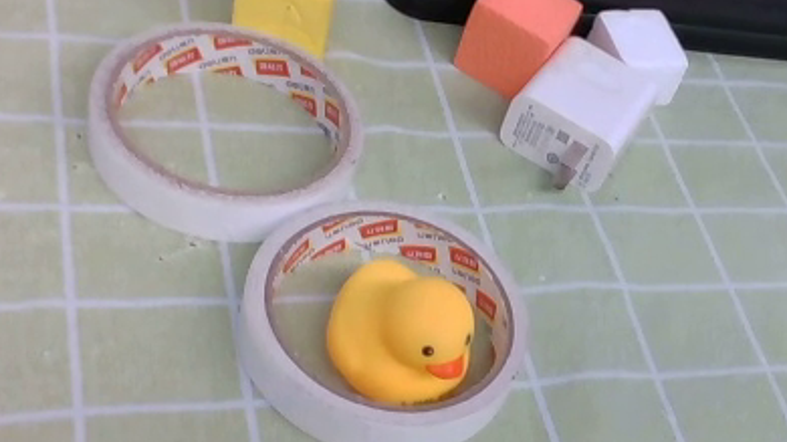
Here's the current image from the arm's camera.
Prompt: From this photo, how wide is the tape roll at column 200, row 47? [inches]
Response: The span of the tape roll at column 200, row 47 from edge to edge is 3.6 in.

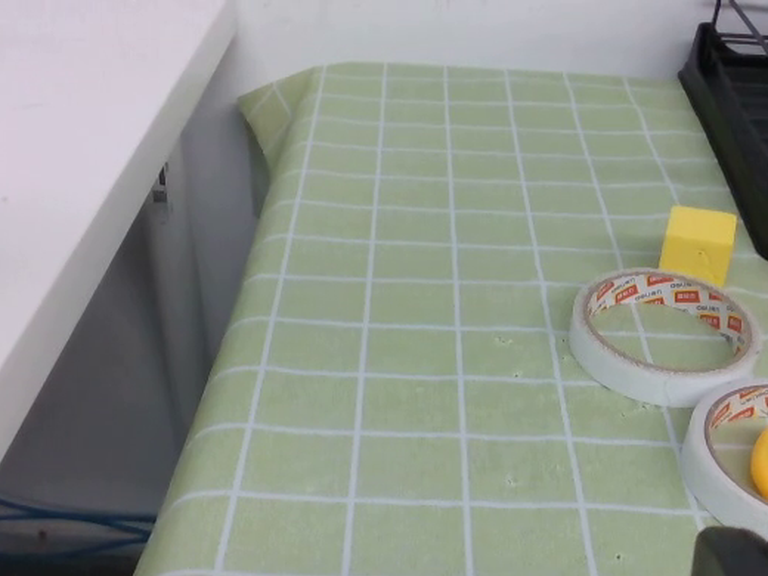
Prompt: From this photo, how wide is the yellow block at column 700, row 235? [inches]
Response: The span of the yellow block at column 700, row 235 from edge to edge is 1.3 in.

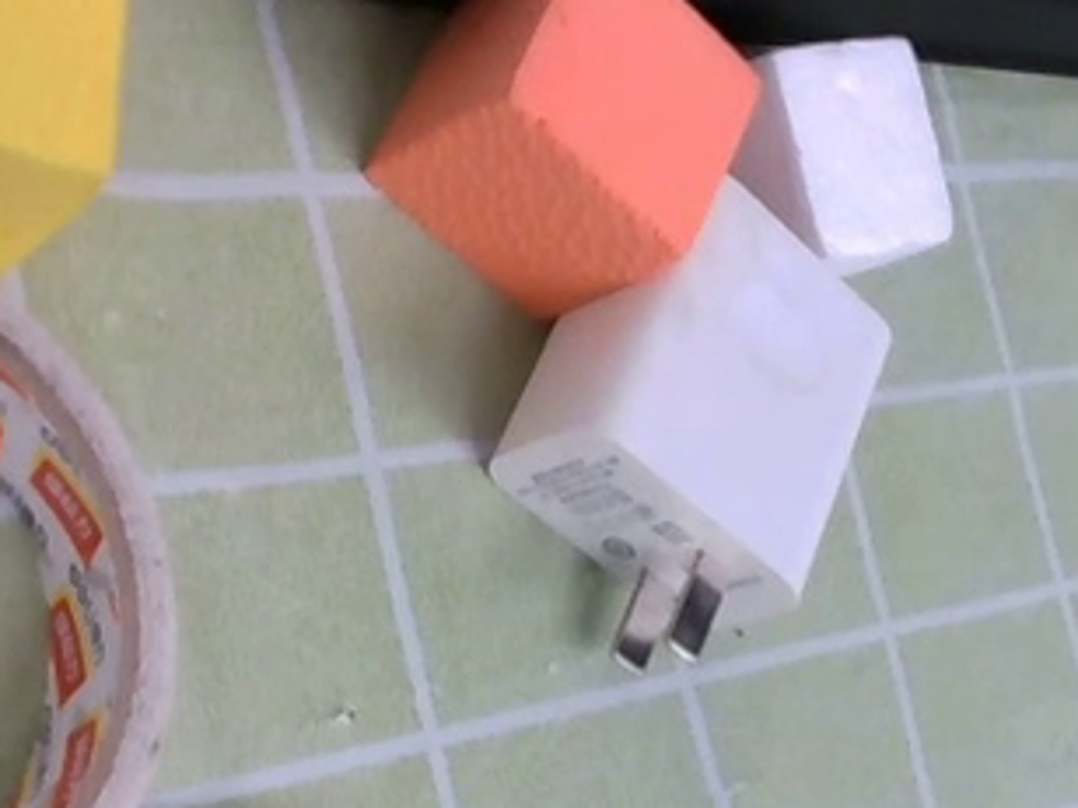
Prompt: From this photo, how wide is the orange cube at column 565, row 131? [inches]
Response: The span of the orange cube at column 565, row 131 from edge to edge is 1.9 in.

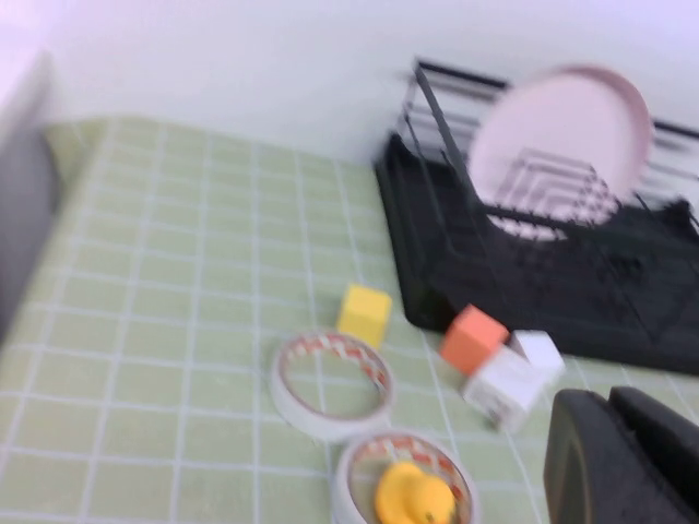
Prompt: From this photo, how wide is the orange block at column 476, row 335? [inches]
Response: The span of the orange block at column 476, row 335 from edge to edge is 1.5 in.

